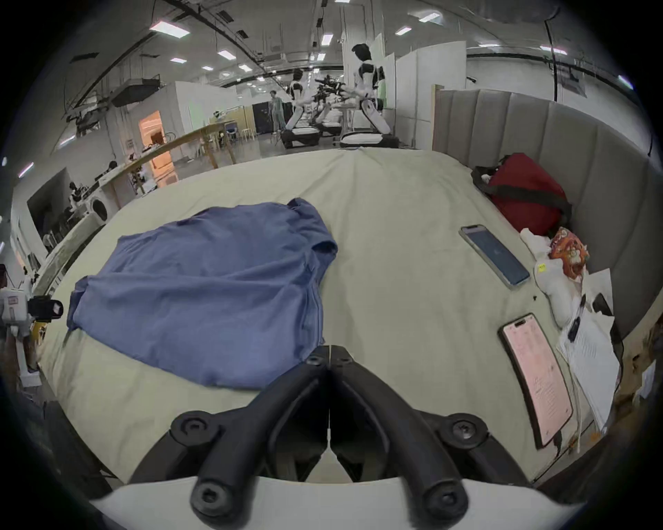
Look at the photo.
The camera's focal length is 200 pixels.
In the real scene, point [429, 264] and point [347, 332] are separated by 0.147 metres, point to point.
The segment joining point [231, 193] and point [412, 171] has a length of 0.548 metres.
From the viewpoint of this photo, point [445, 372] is 0.144 metres away.
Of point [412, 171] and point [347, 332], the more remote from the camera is point [412, 171].
